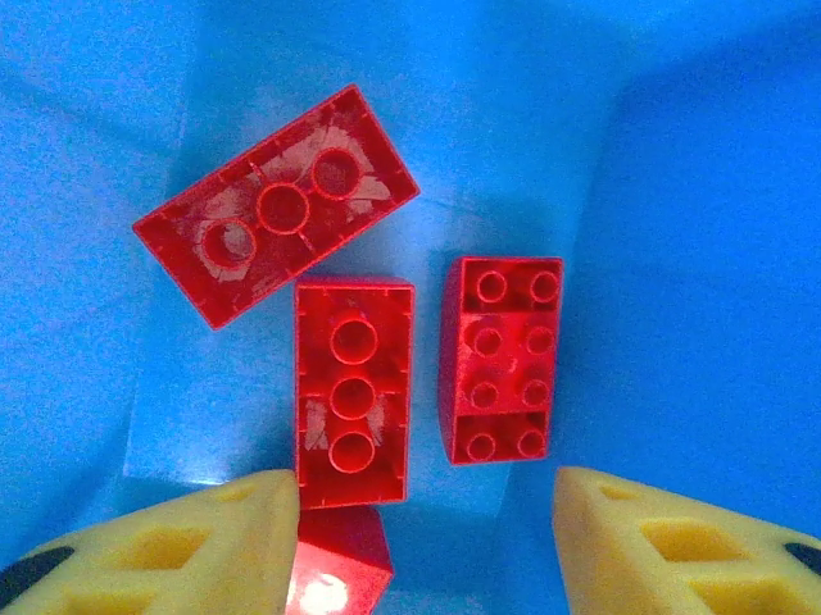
Relative to the gripper, how far over to the left or right is the red lego at pixel 295,197? Reply in plain English. I need to move sideways to line up with the red lego at pixel 295,197, and the move is 1.3 inches left.
Gripper-frame vertical error to the red lego at pixel 295,197? Reply in plain English. The gripper's vertical error to the red lego at pixel 295,197, expressed in its own frame, is 1.6 inches up.
With 5 inches more along my pointing direction, would I still be short of the red lego at pixel 295,197? No.
